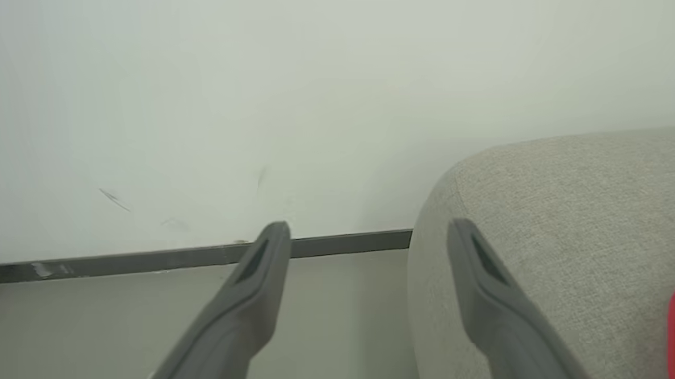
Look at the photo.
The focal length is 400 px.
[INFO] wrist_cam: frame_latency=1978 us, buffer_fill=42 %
[request] How far from the camera would you say the dark skirting strip at <153, 259> is?
[reply] 758 millimeters.
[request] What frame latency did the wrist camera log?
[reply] The logged frame latency was 1978 us.
[request] In this picture, how far from the camera is the spot at <220, 343>?
[reply] 73 millimeters.
[request] Find the distance between the white wall at <314, 51> and the camera.
[reply] 562 millimeters.
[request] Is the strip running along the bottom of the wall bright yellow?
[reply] No, it's dark grey.
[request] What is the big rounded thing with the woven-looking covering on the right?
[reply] It looks like a piece of upholstered furniture, perhaps part of a sofa, covered in greyish-beige fabric.
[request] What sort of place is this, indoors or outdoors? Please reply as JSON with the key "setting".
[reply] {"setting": "indoors"}
[request] Checking: how far is the spot at <175, 298> from my camera right now?
[reply] 709 millimeters.
